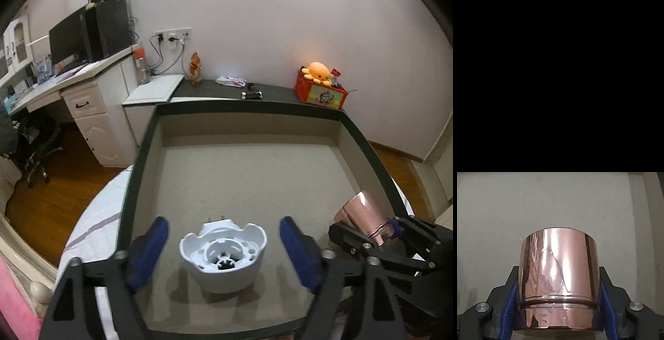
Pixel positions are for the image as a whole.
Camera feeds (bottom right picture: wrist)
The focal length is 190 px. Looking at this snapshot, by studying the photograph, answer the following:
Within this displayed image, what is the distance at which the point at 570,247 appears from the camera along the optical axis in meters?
0.098

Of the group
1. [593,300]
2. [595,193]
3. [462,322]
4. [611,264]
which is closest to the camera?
[462,322]

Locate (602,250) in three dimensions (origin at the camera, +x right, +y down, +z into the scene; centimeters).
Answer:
(3.6, -0.4, 15.9)

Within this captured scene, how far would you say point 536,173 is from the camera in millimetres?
205

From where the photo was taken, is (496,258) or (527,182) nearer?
(496,258)

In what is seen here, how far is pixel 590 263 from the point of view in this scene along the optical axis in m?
0.099

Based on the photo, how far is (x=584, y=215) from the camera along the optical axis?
0.575 ft

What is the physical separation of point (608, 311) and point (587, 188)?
0.142m

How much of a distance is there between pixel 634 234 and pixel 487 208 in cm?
15.4

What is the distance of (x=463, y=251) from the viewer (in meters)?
0.173

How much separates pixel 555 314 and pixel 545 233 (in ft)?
0.143

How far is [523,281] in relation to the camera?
0.310ft

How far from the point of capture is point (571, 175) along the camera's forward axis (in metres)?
0.198

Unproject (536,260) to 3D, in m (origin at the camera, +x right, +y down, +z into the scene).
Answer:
(-0.012, 0.002, 0.096)

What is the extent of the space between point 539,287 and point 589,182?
0.146 m

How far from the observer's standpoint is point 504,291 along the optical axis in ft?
0.302

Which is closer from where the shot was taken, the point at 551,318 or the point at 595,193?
the point at 551,318

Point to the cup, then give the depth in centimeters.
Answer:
[560,281], 8.8 centimeters
